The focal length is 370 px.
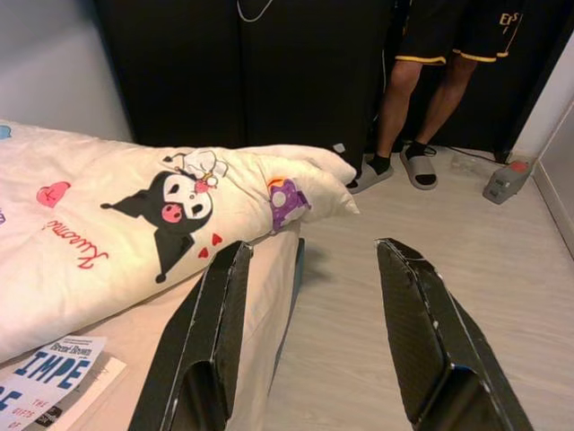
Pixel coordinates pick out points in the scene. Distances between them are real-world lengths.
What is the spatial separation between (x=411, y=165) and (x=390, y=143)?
0.20m

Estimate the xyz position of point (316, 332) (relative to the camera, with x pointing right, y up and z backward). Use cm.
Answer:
(7.0, -32.6, -101.6)

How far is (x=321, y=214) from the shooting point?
2.608 ft

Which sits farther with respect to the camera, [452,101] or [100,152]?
[452,101]

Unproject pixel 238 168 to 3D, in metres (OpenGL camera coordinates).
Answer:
(-0.102, 0.090, -0.712)

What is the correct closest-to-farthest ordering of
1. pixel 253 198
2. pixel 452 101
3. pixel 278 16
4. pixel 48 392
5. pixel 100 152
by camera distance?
pixel 48 392 < pixel 253 198 < pixel 100 152 < pixel 278 16 < pixel 452 101

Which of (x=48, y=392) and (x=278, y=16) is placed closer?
(x=48, y=392)

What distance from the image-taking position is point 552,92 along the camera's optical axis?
4.589 ft

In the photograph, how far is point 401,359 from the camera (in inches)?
3.60

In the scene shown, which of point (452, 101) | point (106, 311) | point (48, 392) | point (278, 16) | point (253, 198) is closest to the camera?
point (48, 392)

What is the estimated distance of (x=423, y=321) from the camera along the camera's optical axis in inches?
3.06

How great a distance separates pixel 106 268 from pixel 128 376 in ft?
0.56

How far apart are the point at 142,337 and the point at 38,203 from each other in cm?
42.5

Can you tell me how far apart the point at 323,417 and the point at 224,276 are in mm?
902

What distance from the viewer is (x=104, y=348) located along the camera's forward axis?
555 mm

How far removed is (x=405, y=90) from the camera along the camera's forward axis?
47.16 inches

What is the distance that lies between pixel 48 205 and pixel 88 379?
42.9 cm

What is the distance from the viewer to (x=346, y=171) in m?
0.83

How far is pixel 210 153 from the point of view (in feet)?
2.39

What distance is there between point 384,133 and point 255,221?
0.85 m

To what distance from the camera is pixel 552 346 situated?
0.99m

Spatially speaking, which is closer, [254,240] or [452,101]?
[254,240]

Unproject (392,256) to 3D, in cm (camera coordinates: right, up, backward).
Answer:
(2.8, -1.2, -10.2)
